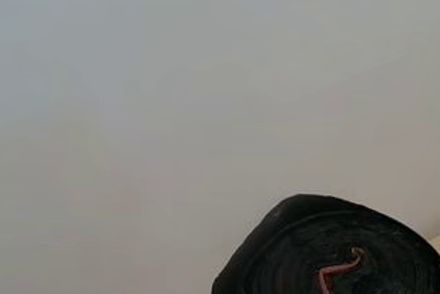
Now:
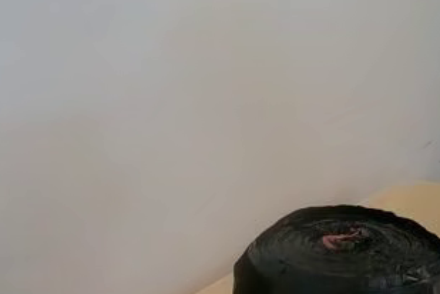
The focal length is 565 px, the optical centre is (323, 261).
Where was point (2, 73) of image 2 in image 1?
[195, 103]
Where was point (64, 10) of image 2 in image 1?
[246, 50]
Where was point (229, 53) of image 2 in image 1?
[370, 83]
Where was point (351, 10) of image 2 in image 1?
out of view
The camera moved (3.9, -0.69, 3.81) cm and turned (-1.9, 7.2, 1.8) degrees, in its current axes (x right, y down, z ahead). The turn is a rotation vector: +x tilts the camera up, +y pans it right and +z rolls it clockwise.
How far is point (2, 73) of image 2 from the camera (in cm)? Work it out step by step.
Same point in image 1: (195, 103)
Lens distortion: too large to triangulate
Depth by eye ~ 26.6 cm
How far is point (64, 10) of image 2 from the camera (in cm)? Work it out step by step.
Same point in image 1: (246, 50)
Lens distortion: small
With the camera's turn undone = (246, 50) rotated by (1.9, -7.2, -1.8) degrees = (163, 26)
Shift in x = 163 - 64 = 99 px
Pixels from centre = 163 - 323 = -160 px
Depth = (focal length * move right - pixels from centre * move ahead) / shift = (565 * 3.9 - (-160) * 3.81) / 99 = (2203.5 - (-609.6)) / 99 = 2813.1 / 99 = 28.4 cm
